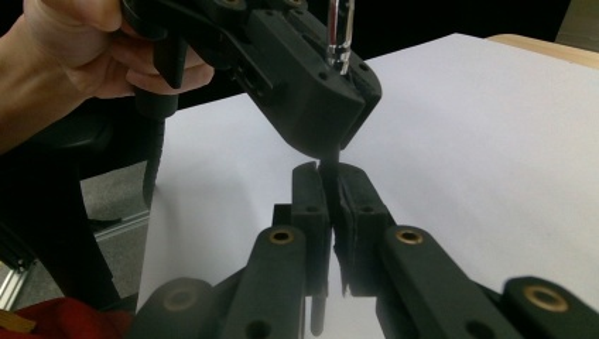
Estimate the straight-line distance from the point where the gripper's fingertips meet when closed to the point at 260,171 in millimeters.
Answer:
198

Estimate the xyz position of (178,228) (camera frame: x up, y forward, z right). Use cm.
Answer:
(-5.1, 26.2, -10.3)

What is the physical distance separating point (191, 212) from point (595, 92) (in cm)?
41.3

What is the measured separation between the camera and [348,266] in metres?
0.080

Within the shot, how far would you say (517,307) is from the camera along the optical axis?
5.2 cm

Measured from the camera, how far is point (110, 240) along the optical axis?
1.275 meters

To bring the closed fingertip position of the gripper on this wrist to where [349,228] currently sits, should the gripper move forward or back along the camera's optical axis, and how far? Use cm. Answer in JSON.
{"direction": "back", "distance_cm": 3.3}

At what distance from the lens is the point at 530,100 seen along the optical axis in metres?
0.317

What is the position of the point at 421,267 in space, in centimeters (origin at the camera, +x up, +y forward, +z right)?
(-1.9, 5.9, 2.4)

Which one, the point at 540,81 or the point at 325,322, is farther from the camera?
the point at 540,81

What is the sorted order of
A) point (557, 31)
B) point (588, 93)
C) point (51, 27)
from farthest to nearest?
1. point (557, 31)
2. point (588, 93)
3. point (51, 27)

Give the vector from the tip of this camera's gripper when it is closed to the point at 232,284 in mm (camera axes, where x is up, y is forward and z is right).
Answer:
(-18, -48, -23)

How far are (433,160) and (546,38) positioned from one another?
1.156m

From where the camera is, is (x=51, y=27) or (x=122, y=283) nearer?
(x=51, y=27)

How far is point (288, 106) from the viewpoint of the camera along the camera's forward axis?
0.311 feet

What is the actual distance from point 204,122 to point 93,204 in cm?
141.2

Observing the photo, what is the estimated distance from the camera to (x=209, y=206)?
0.907ft

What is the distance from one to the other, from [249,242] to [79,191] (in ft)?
0.902

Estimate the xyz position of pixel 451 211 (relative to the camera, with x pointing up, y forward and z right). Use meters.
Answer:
(-0.031, 0.224, 0.112)

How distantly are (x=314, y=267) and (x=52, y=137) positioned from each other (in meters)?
0.362

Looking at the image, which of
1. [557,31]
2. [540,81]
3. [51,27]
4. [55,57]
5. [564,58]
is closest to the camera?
[51,27]

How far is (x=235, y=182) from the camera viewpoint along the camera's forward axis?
11.70 inches

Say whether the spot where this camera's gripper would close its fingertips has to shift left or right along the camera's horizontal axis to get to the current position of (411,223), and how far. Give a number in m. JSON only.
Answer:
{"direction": "right", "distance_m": 0.073}

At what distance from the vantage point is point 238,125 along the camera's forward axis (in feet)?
1.284

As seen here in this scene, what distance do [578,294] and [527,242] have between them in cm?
3.6

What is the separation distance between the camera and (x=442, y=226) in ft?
0.704

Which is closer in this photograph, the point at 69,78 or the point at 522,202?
the point at 69,78
